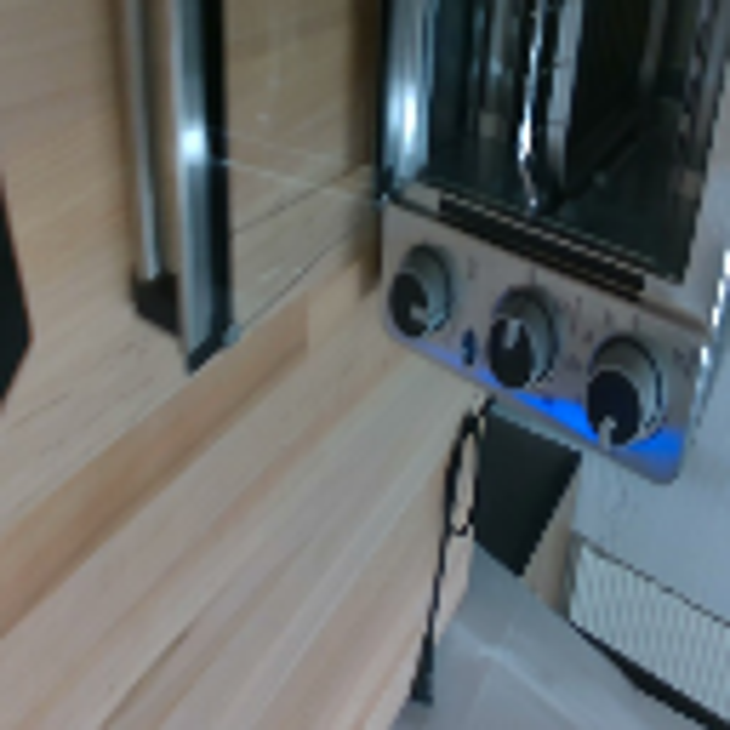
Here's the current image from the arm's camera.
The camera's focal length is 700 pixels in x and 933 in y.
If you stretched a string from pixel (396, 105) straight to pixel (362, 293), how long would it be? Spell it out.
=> four inches
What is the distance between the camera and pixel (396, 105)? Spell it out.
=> sixteen inches
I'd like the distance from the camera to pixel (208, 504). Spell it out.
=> fifteen inches
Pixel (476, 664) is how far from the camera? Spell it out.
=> thirty-two inches
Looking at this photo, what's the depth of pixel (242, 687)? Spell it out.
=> eighteen inches
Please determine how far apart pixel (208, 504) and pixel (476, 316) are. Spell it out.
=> seven inches
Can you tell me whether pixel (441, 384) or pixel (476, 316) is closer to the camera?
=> pixel (476, 316)
